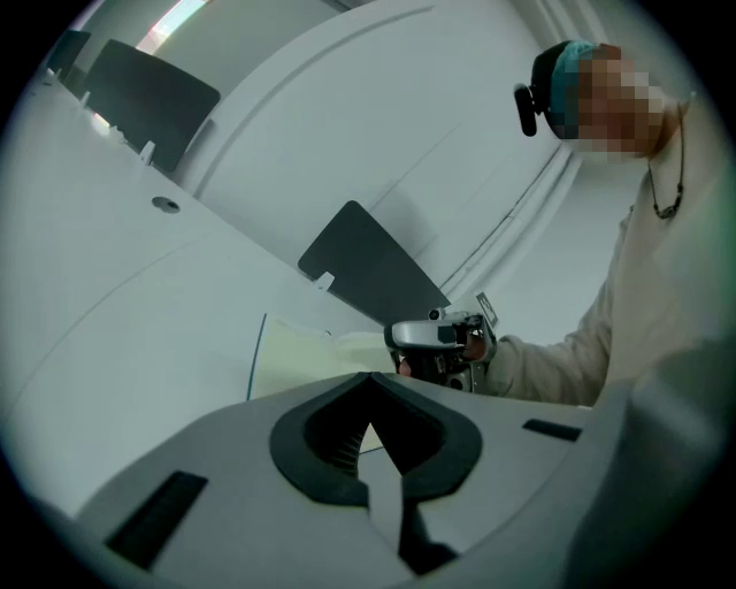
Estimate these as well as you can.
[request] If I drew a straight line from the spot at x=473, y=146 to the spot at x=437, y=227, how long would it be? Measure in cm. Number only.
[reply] 37.7
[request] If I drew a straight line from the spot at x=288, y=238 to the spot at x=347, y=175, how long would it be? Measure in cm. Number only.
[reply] 27.3
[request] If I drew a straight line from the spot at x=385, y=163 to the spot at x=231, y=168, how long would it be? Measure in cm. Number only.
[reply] 46.9
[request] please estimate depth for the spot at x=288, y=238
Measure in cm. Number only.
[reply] 51.5
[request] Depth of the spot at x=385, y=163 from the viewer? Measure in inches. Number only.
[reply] 19.1
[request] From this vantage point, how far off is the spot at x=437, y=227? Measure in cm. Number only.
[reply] 65.8
